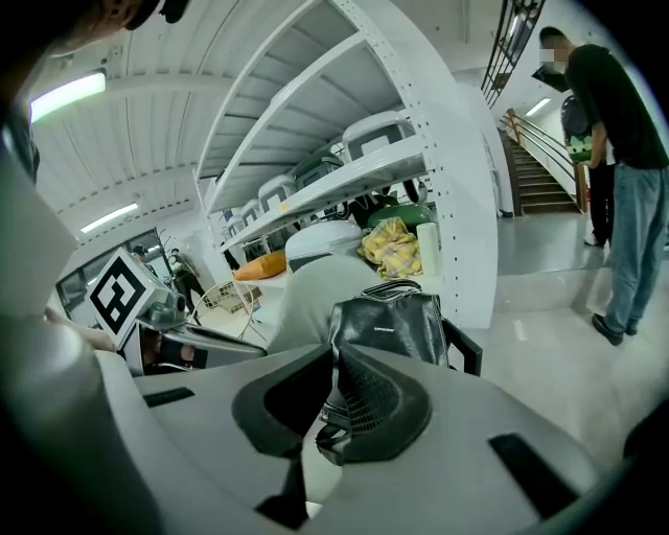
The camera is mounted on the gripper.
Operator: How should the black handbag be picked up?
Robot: Lift it gently by its top handles so it stays upright and its surface isn't scratched.
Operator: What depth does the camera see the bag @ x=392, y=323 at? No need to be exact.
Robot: Around 296mm
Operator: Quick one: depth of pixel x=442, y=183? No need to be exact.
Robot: Around 325mm
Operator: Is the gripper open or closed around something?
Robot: Slightly open, holding nothing clearly visible
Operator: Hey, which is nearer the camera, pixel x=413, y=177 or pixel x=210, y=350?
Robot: Pixel x=210, y=350
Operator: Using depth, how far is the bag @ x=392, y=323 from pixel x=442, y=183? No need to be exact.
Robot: Around 361mm
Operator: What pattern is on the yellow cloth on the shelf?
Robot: A plaid check
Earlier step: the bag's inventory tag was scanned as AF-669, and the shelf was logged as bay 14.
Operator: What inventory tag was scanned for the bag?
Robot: AF-669
